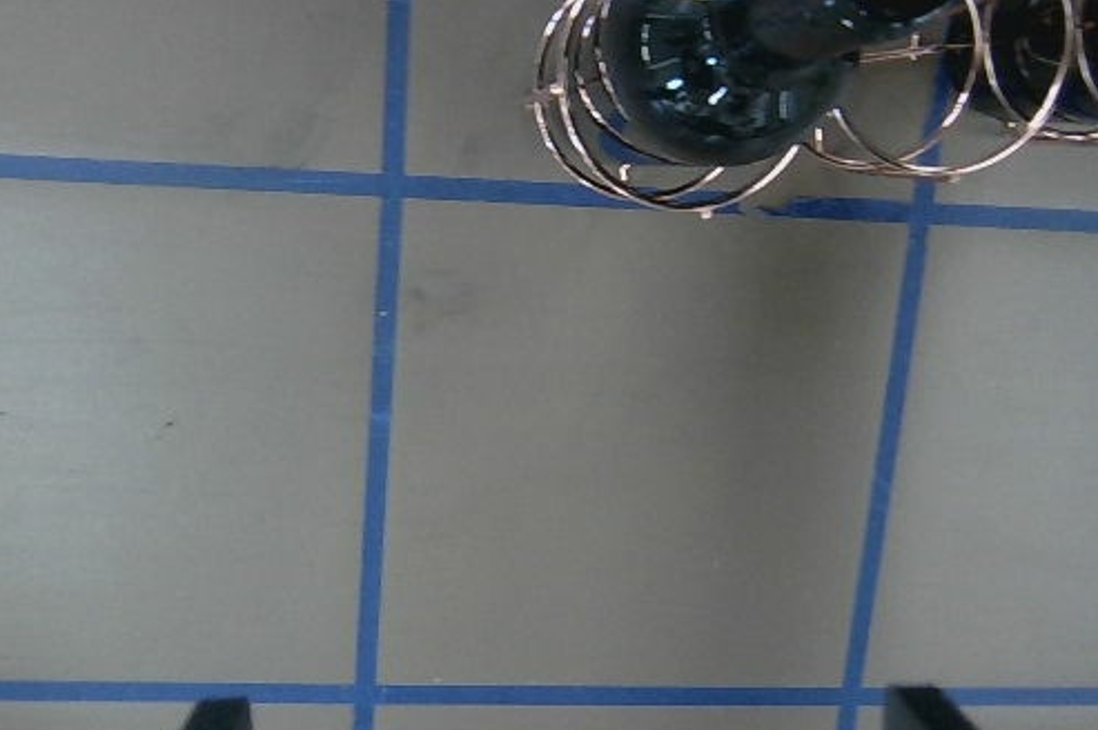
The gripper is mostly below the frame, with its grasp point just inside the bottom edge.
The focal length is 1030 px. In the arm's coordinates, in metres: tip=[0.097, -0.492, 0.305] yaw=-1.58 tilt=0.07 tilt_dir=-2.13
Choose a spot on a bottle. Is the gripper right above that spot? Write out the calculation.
Bottle: pixel (738, 23)
Where the gripper would land: (470, 377)
Offset right in the image ≈ 0.059 m
Offset up in the image ≈ 0.123 m
Image right, in the arm's axes = (cos(yaw), sin(yaw)) = (cos(-1.58), sin(-1.58)) = (-0.009, -1.000)
Image up, in the arm's axes = (-sin(yaw), cos(yaw)) = (1.000, -0.009)
Move = offset right · image right + offset up · image up = 0.059 · (-0.009, -1.000) + 0.123 · (1.000, -0.009) = (0.122, -0.060) m
Goal = tip + move = (0.097, -0.492) + (0.122, -0.060) = (0.219, -0.552) m
Length of the move = √(0.122² + (-0.060)²) = 0.136 m
Lined up (within 0.02 m)? 0.136 ≥ 0.02, so no
